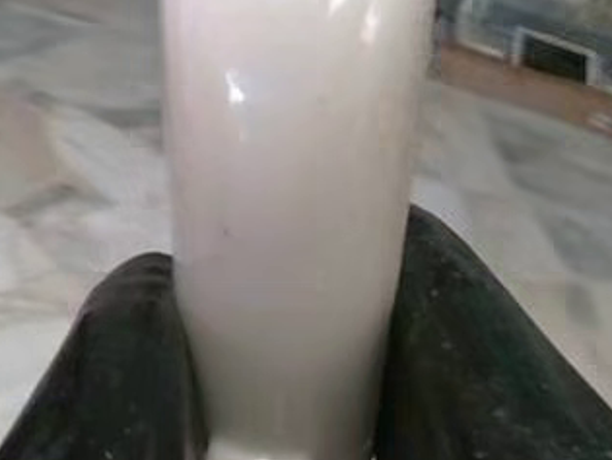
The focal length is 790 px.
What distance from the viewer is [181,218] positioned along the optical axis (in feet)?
0.235

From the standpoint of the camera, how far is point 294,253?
0.067 metres

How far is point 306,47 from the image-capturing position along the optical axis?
63mm

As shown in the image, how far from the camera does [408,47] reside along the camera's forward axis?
6.7 centimetres

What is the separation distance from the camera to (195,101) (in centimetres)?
6.7

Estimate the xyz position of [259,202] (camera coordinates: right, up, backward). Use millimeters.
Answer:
(-4, 2, -66)

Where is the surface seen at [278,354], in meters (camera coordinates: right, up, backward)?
(-0.002, -0.011, -0.070)

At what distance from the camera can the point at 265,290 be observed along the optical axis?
0.223ft

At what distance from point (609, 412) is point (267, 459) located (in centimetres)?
3.1

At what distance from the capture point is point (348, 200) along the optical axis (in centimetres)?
6.7

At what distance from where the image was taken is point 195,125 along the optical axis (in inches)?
2.64

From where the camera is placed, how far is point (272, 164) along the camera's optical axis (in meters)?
0.065

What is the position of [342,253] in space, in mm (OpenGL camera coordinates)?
(3, -2, -68)
